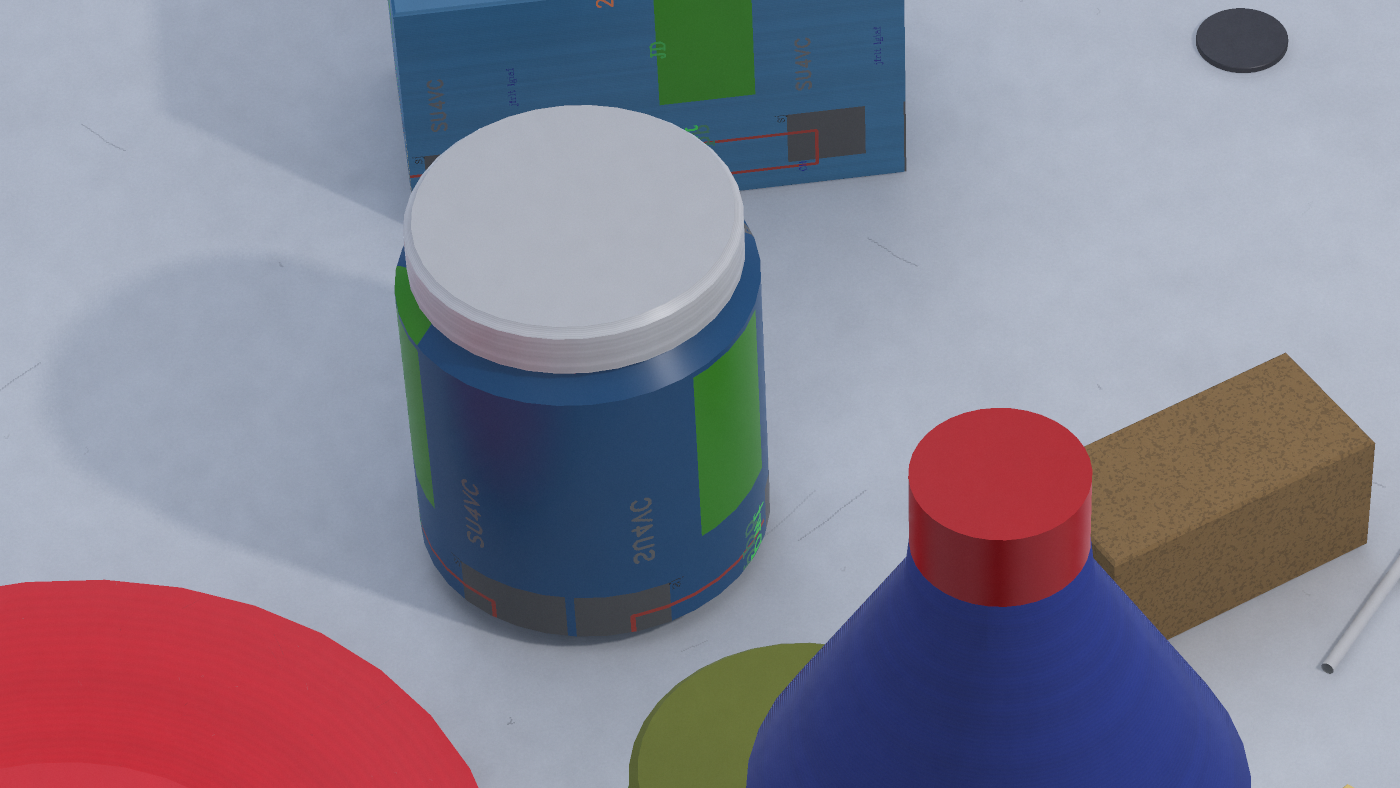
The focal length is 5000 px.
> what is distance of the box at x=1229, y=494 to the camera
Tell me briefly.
118.6 cm from the camera.
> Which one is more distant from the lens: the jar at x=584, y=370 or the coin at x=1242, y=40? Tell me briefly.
The coin is the more distant one.
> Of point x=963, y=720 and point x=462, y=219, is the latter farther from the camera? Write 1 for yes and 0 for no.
1
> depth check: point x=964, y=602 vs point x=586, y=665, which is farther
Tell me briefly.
I think point x=586, y=665.
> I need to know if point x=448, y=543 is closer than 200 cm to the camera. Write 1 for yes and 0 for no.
1
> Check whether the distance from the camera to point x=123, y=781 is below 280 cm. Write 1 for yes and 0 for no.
1
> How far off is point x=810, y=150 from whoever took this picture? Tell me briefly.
131.3 cm from the camera.
